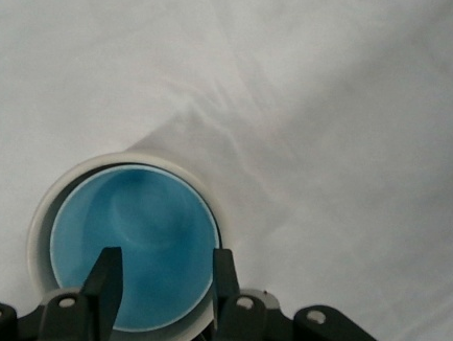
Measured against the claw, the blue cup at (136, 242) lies left.
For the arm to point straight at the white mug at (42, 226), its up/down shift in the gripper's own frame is 2.0 cm up.
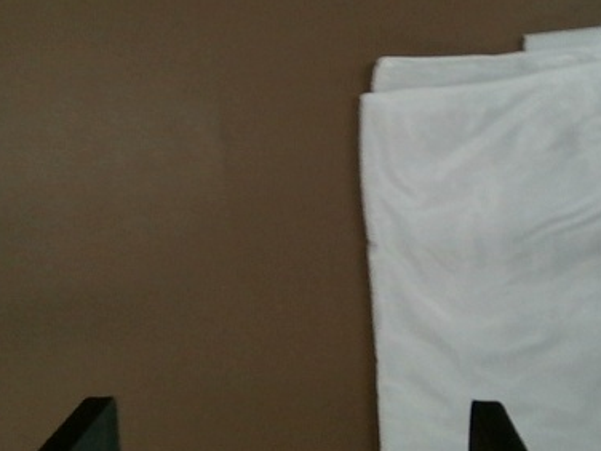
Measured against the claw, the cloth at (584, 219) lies right.
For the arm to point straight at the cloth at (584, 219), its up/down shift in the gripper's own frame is 2.5 cm up.
